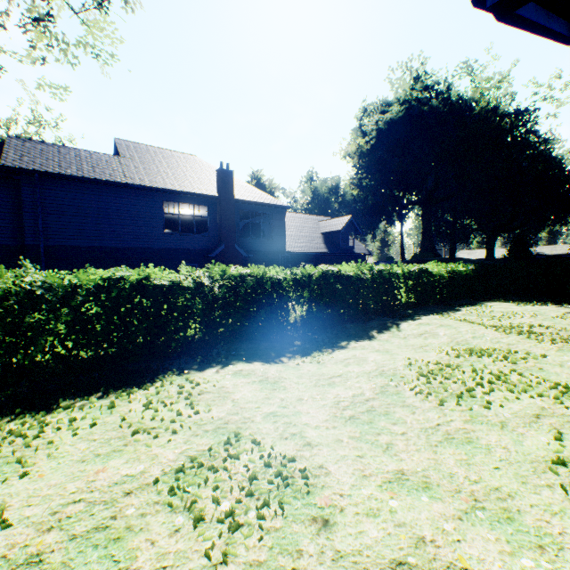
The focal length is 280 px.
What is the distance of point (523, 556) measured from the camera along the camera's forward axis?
7.66 feet

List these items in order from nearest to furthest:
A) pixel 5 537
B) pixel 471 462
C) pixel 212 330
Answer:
pixel 5 537, pixel 471 462, pixel 212 330

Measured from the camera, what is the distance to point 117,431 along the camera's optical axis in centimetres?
418

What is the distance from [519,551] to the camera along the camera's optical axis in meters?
2.38

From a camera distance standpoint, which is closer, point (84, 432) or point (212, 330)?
point (84, 432)

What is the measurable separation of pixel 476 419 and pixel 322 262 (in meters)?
20.6

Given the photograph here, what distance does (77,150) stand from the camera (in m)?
16.3

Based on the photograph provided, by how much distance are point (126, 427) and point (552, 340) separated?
437 inches

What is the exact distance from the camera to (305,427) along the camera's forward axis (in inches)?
165

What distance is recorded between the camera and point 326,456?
3.53 meters

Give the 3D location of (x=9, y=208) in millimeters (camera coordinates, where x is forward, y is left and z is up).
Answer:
(13336, 12898, 3563)

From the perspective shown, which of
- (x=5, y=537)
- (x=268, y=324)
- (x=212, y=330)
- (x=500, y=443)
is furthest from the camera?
(x=268, y=324)

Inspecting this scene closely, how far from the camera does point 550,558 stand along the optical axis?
234 centimetres

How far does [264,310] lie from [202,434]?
5.65 metres

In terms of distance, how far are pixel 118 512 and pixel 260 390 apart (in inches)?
118

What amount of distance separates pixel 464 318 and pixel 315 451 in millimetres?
11803

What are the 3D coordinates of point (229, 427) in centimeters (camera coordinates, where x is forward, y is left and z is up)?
(422, 82, -210)

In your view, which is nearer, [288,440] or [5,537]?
[5,537]

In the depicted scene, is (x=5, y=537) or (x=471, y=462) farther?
(x=471, y=462)

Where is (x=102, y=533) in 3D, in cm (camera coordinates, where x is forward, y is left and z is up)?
(256, 164, -223)

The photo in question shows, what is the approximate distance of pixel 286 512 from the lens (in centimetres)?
272

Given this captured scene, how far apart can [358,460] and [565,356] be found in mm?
7522

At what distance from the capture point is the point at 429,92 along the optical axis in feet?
126
